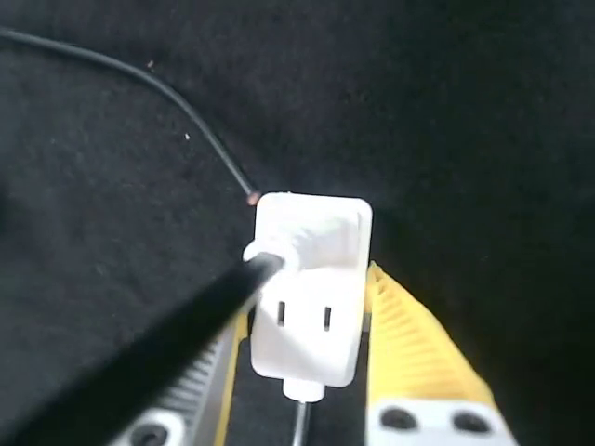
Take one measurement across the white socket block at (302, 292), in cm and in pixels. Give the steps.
Physical size ≈ 5.4 cm
Edges: (292, 399), (312, 196)
Apparent size = √((312 - 292)² + (399 - 196)²) = 204 px
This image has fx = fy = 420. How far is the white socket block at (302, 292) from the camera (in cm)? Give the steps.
Distance from the camera = focal length × physical size / apparent size = 420 × 5.4 / 204 = 11.1 cm
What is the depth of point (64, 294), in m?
0.137
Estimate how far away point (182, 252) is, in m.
0.134
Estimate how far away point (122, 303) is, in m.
0.136
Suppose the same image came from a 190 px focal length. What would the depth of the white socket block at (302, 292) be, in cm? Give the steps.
Distance from the camera = focal length × physical size / apparent size = 190 × 5.4 / 204 = 5.0 cm
